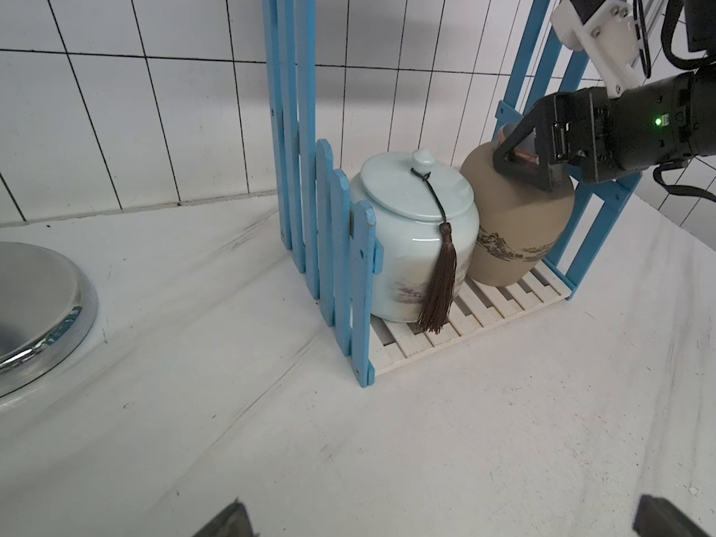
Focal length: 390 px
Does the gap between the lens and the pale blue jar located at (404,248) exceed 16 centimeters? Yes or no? yes
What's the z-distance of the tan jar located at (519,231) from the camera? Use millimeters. 345 millimeters
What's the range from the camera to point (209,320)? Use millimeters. 373 millimeters
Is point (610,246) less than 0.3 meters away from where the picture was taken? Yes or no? no
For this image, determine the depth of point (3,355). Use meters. 0.31 meters
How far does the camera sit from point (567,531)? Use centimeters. 26 centimeters
